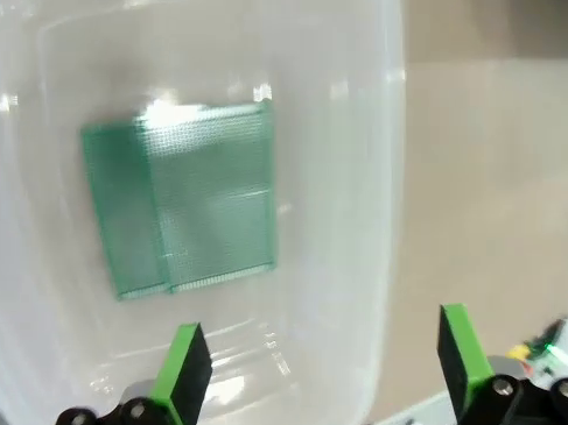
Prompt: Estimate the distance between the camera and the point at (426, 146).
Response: 33.0 cm

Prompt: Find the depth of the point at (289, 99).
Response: 27.1 cm

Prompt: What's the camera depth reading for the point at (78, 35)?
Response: 21.0 cm

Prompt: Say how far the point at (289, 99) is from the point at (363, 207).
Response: 9.7 cm

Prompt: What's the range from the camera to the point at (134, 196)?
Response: 25.6 cm

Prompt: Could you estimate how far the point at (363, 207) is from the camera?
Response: 21.7 cm

